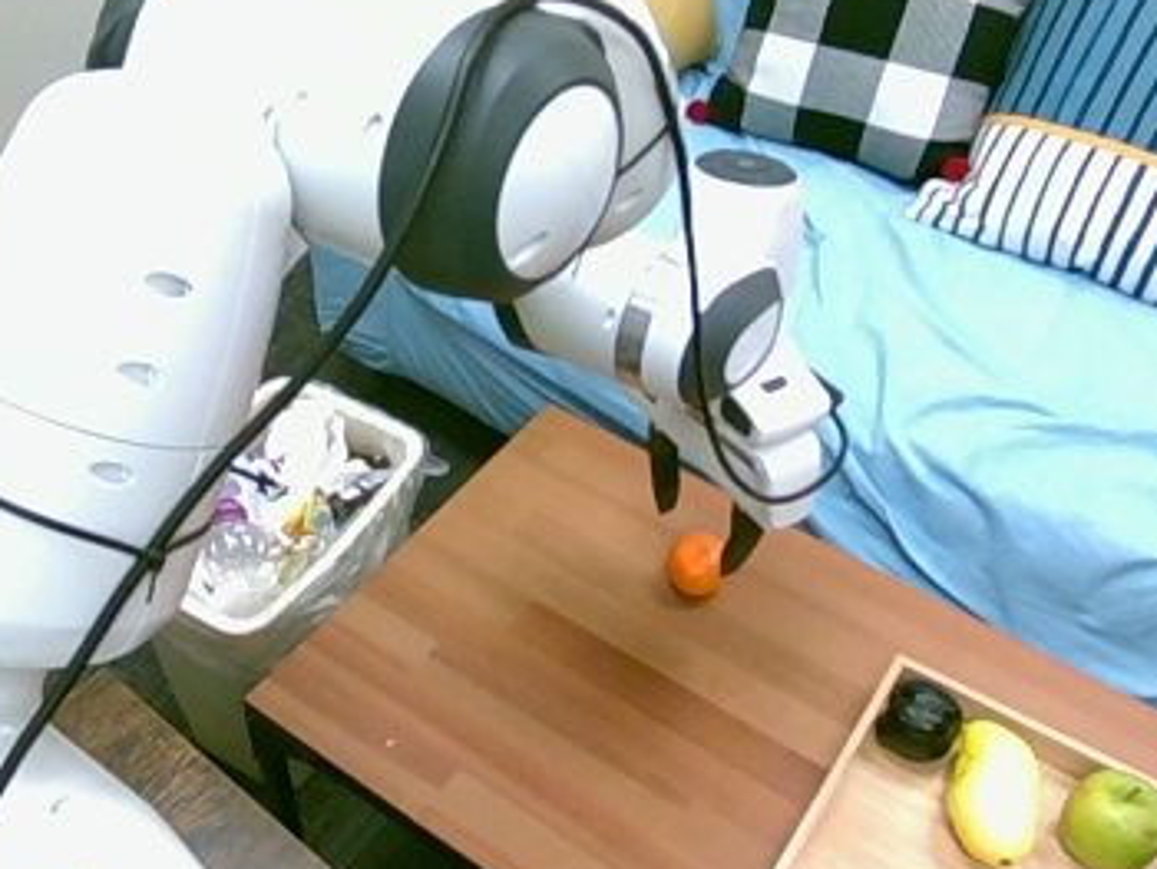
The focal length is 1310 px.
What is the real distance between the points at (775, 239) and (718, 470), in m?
0.21
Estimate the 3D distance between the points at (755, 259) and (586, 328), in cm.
11.6
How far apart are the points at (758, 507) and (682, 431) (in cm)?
9.7
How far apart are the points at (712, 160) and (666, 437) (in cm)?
27.0
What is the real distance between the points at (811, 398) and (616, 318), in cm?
17.6
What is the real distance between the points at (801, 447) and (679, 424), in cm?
12.4
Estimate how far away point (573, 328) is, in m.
0.86
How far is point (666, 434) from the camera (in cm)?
106.7
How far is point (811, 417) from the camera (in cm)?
91.6
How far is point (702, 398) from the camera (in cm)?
84.5
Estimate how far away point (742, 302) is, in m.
0.82
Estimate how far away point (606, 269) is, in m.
0.84
